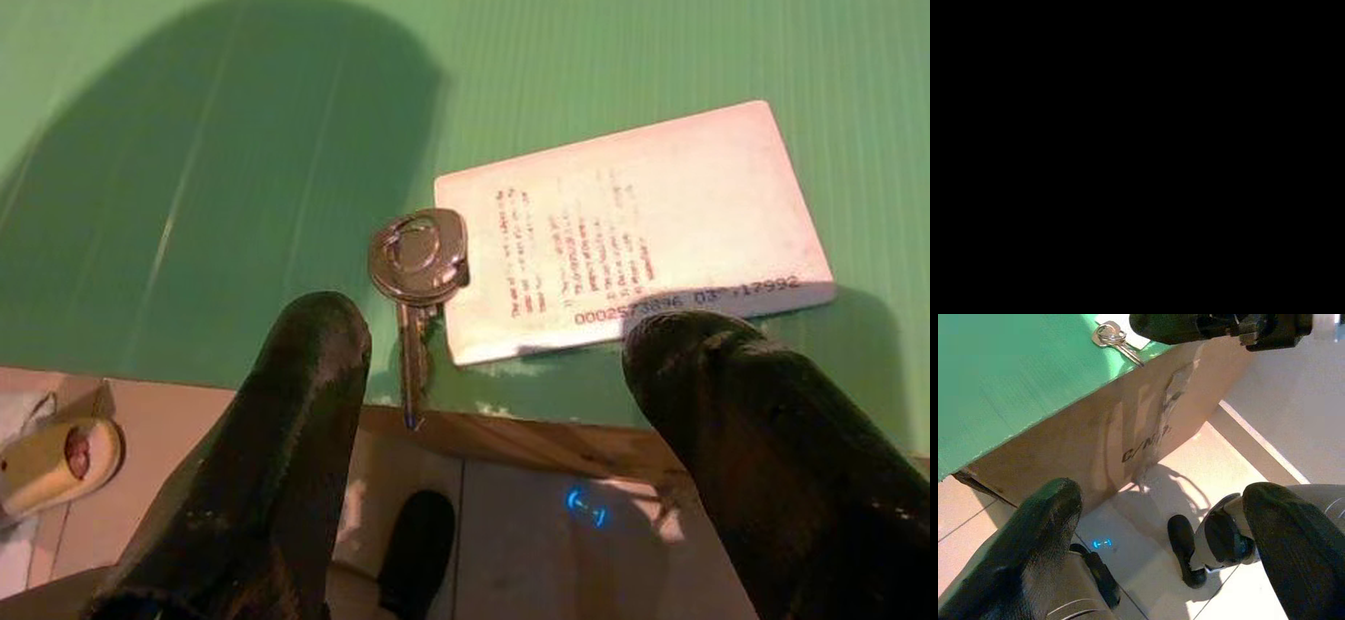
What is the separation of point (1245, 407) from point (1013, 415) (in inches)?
25.14

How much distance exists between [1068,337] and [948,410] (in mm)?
118

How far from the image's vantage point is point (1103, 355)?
0.767 ft

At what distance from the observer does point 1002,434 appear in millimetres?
196

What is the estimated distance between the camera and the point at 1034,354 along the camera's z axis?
0.226 meters

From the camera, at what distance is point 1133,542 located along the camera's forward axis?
675mm

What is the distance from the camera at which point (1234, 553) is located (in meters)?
0.342

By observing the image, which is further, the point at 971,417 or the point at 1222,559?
the point at 1222,559

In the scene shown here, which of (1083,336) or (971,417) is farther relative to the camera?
(1083,336)

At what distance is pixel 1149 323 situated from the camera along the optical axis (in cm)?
15.2

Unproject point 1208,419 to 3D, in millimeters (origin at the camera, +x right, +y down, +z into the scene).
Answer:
(198, -146, 795)

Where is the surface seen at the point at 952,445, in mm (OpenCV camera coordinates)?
(-142, -16, 188)

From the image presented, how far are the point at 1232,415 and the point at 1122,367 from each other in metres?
0.569

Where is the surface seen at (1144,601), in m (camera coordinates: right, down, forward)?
(-0.001, 0.331, 0.633)

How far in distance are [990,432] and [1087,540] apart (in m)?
0.513

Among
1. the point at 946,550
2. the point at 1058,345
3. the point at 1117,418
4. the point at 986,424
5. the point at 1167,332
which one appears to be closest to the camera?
the point at 1167,332

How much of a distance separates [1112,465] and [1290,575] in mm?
405

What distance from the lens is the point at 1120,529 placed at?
680mm

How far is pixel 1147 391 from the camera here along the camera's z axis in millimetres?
317

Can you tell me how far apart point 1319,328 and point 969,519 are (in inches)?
30.03

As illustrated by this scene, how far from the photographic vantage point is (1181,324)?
138mm

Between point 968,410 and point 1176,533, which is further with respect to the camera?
point 1176,533

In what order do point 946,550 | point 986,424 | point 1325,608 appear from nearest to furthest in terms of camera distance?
point 1325,608
point 986,424
point 946,550
